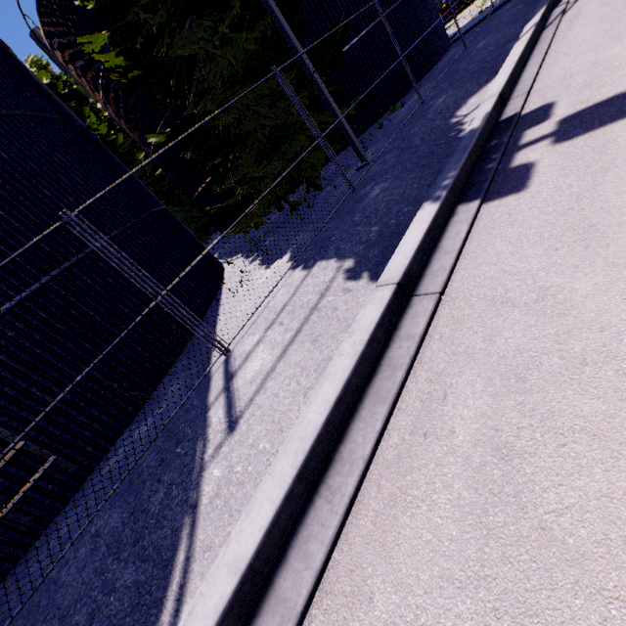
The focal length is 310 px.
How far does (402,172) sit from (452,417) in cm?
604

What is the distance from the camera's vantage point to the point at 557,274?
257cm

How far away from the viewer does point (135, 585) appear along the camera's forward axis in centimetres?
322

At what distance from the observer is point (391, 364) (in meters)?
2.94

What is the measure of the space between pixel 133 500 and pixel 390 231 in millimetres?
5629

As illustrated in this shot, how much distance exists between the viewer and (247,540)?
2295 mm

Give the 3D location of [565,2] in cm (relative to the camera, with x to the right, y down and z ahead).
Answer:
(653, -802, 809)

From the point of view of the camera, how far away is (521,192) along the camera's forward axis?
144 inches

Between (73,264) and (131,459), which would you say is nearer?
(131,459)

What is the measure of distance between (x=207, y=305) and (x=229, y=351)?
13.0ft

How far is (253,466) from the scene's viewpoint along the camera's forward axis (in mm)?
3535

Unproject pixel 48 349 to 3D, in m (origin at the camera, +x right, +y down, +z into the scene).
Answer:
(-4.84, 0.67, 5.73)

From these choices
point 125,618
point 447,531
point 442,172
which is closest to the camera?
point 447,531

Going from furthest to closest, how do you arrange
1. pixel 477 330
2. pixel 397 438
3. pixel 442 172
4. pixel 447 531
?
pixel 442 172, pixel 477 330, pixel 397 438, pixel 447 531

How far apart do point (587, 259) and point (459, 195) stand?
2.32m

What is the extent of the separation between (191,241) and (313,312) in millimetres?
7707

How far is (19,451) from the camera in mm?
4945

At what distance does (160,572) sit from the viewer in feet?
10.5

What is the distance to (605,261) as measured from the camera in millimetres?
2375

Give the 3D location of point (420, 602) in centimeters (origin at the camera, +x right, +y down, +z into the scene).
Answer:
(57, 155, 167)

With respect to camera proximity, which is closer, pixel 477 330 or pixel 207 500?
pixel 477 330

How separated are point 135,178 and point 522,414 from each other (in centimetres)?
1243

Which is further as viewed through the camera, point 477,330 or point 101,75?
point 101,75
